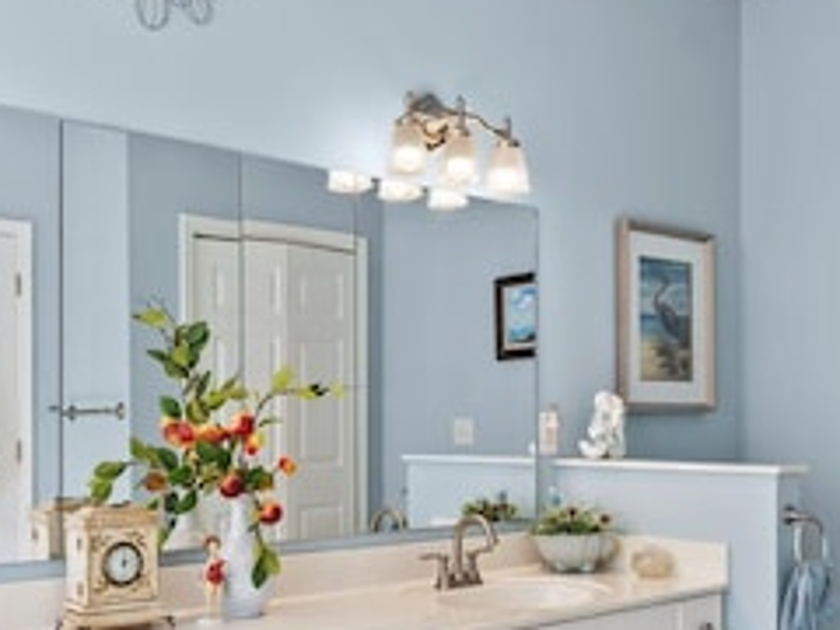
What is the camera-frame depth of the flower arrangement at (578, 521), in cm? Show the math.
Edges: (532, 524), (615, 525)
True size parallel to the image plane ≈ 21.9 cm
Size in pixels = sqrt((615 - 532)^2 + (525 - 524)^2) = 83 px
Focal length ≈ 1130 px
Distance = focal length * true size / size in pixels = 1130 * 21.9 / 83 = 298.2 cm
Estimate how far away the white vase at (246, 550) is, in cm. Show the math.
Edges: (247, 496), (246, 620)
True size parallel to the image plane ≈ 25.2 cm
Size in pixels = sqrt((247 - 246)^2 + (620 - 496)^2) = 124 px
Distance = focal length * true size / size in pixels = 1130 * 25.2 / 124 = 229.6 cm
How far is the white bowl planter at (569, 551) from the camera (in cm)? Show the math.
Edges: (533, 545), (618, 544)
True size parallel to the image plane ≈ 22.4 cm
Size in pixels = sqrt((618 - 533)^2 + (545 - 544)^2) = 85 px
Distance = focal length * true size / size in pixels = 1130 * 22.4 / 85 = 297.8 cm
